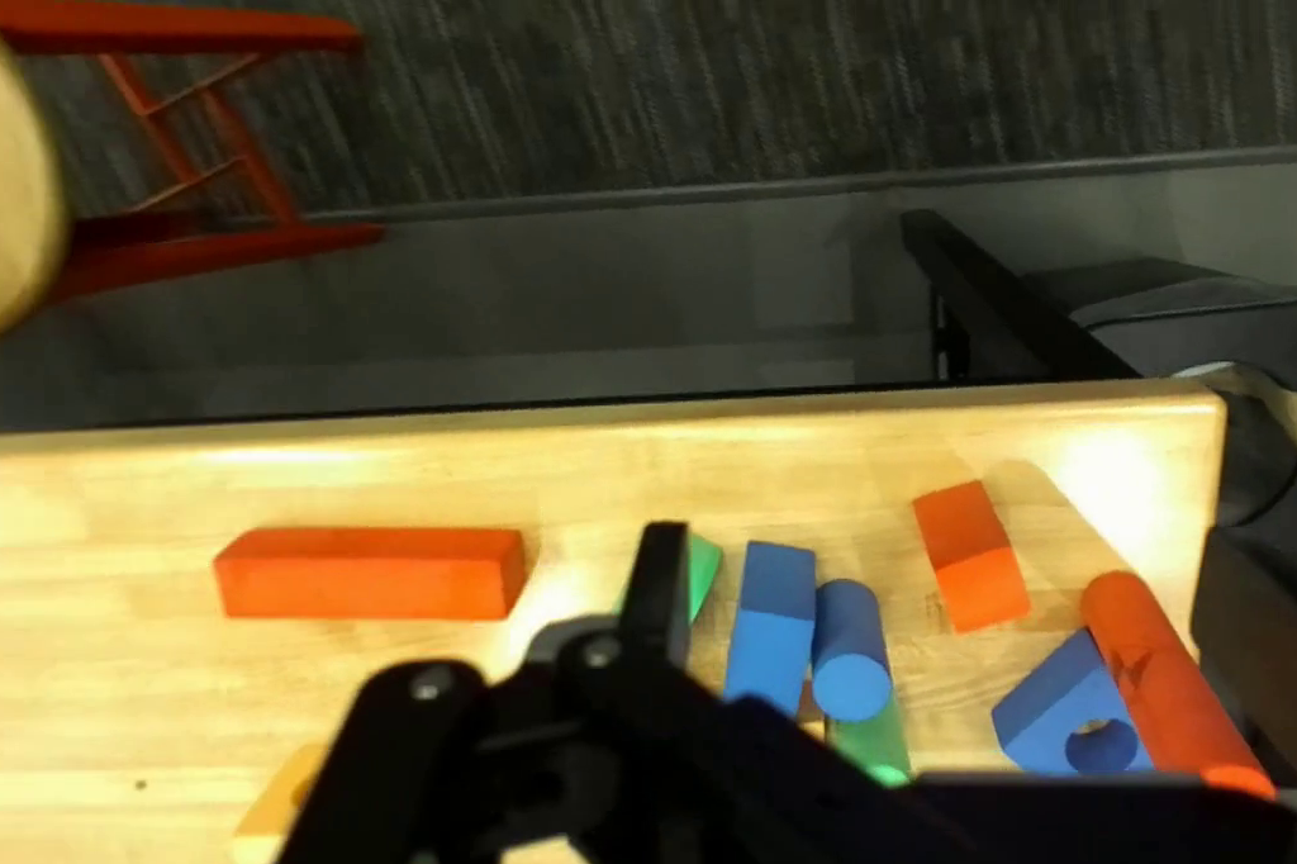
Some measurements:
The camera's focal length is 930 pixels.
pixel of the red block	column 974, row 558
estimated width of the short blue cylinder	3 centimetres
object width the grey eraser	No grey eraser in view
